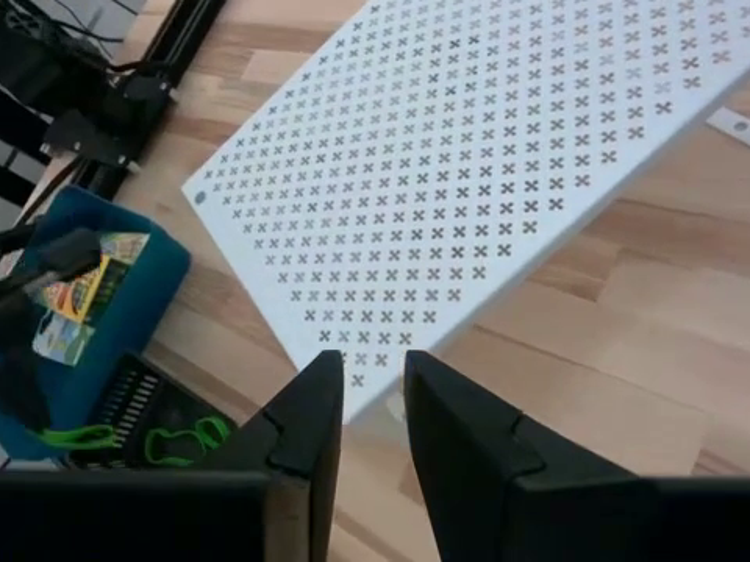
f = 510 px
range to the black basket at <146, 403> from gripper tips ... 42.1cm
